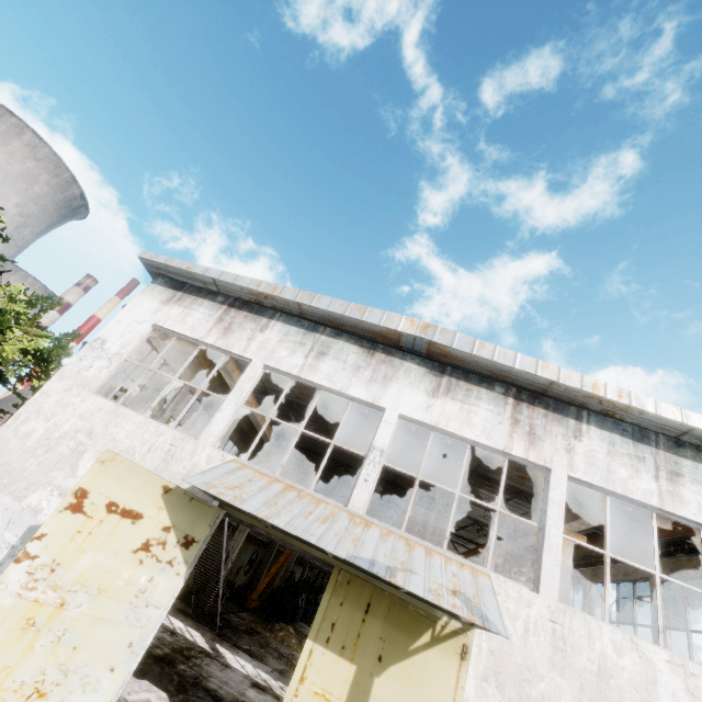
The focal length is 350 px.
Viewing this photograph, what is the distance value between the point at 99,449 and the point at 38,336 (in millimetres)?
12310

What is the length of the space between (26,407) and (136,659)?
702cm

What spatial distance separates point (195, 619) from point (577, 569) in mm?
16747

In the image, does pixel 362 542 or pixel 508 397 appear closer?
pixel 362 542

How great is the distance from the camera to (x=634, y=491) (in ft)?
25.9

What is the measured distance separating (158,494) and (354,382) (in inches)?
204

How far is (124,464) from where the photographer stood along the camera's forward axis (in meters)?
6.55

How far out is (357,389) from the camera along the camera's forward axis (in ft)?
31.3

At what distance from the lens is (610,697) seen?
19.8 feet

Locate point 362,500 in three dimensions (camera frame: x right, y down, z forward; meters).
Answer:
(0.26, 3.39, 7.94)

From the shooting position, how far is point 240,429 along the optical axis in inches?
832

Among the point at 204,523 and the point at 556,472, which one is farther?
the point at 556,472

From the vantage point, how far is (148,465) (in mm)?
8508

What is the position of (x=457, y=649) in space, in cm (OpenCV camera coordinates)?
(196, 548, 643)

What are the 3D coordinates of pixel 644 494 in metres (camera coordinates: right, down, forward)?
(6.58, 3.21, 7.88)

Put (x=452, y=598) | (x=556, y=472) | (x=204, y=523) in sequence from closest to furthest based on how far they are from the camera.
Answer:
(x=452, y=598) → (x=204, y=523) → (x=556, y=472)

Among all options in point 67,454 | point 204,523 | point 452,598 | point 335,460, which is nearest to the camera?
point 452,598

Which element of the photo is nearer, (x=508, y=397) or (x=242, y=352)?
(x=508, y=397)

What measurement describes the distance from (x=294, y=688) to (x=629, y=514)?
8683 mm

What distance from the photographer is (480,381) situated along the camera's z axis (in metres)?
9.61

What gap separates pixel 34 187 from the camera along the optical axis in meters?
63.4

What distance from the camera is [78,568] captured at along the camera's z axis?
594 cm

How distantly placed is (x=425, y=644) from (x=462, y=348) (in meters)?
6.47
